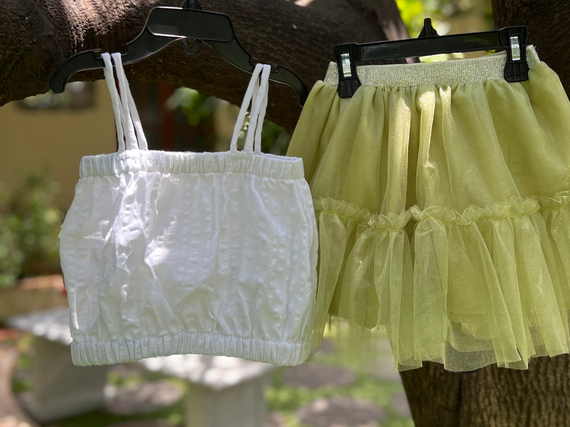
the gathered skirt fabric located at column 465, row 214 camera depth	42.5 in.
